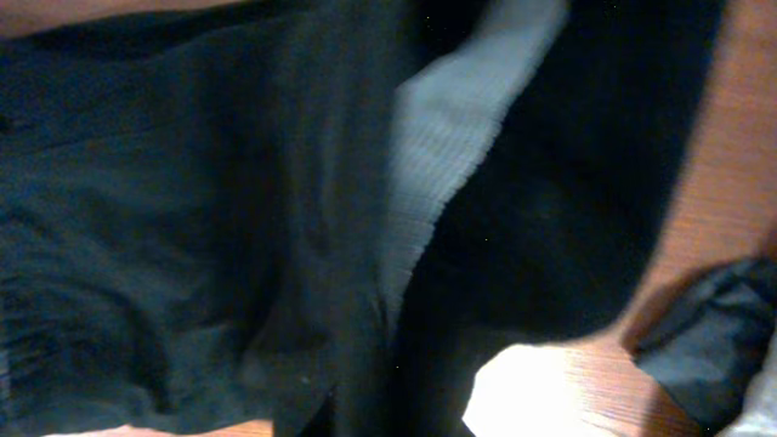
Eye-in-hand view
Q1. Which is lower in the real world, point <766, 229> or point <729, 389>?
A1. point <766, 229>

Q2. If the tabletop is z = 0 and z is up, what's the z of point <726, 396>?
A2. 2.8 cm

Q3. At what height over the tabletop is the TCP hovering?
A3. 19.2 cm

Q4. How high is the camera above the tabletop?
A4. 28.2 cm

